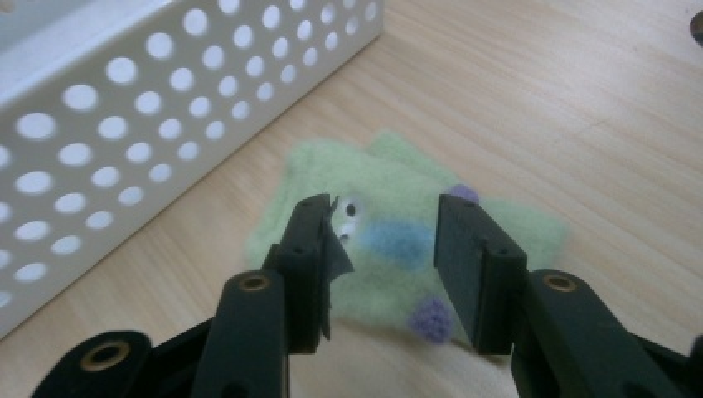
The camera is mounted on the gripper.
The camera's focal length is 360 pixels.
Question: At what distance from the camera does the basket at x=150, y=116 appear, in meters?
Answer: 0.137 m

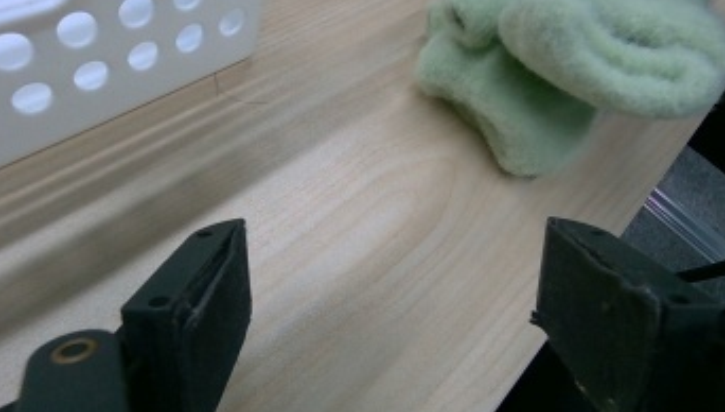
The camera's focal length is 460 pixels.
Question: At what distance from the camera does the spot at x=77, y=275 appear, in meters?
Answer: 0.115 m

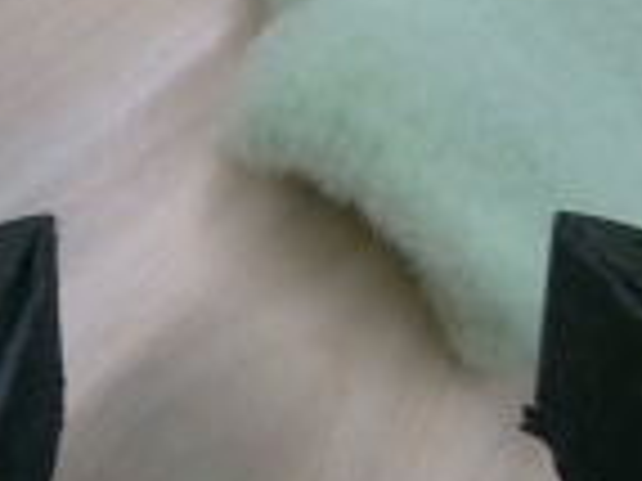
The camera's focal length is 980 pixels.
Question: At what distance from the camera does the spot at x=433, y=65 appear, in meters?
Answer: 0.138 m

